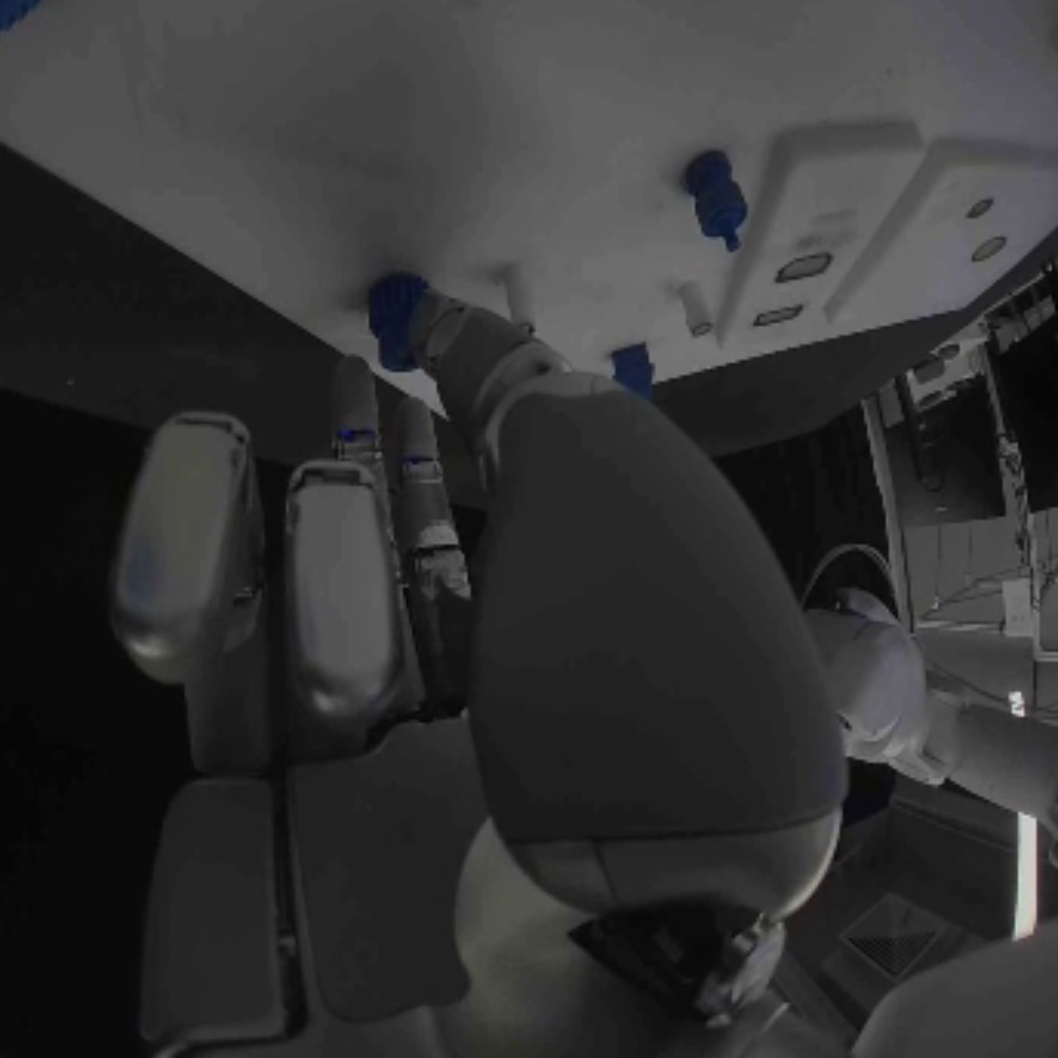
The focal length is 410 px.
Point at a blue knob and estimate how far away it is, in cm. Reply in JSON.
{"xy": [708, 179], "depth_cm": 9.2}
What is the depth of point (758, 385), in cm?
29.9
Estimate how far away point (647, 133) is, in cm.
8.5
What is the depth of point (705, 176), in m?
0.09
